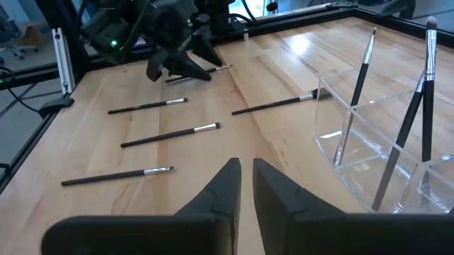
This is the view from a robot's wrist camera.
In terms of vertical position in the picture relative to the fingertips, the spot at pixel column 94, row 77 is further up.
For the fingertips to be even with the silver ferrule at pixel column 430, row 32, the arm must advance 10.3 cm.
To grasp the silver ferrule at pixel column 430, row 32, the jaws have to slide right.
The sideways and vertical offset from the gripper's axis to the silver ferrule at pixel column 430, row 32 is 15.4 cm right and 6.4 cm up.
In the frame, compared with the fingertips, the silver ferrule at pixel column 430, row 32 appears higher.
